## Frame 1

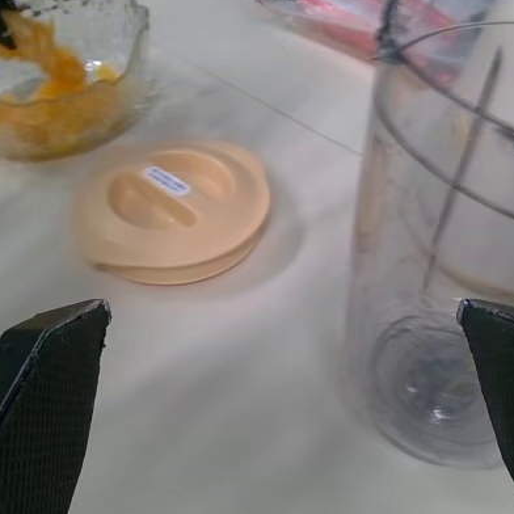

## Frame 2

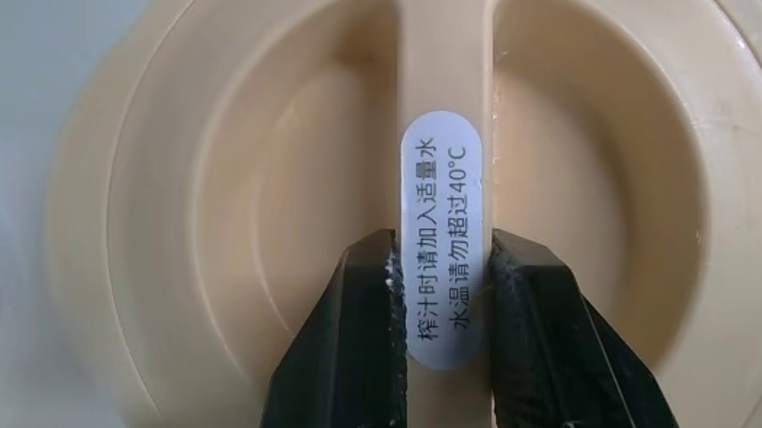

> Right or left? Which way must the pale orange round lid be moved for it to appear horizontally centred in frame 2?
left
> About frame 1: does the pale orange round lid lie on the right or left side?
left
